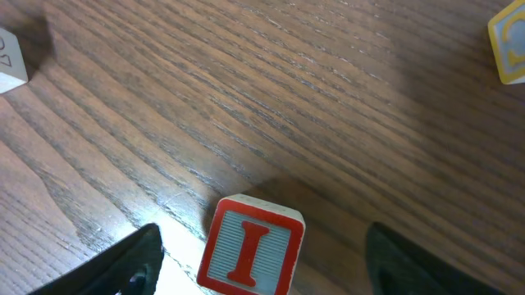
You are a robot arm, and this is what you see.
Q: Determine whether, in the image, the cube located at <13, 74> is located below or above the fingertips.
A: above
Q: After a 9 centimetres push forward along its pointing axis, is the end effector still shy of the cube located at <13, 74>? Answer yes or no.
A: no
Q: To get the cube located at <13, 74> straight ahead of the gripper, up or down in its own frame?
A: up
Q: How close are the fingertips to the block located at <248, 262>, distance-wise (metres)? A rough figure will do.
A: approximately 0.01 metres
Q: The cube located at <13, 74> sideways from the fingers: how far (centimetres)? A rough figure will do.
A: left by 12 centimetres
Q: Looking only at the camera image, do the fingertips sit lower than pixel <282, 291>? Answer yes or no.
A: no
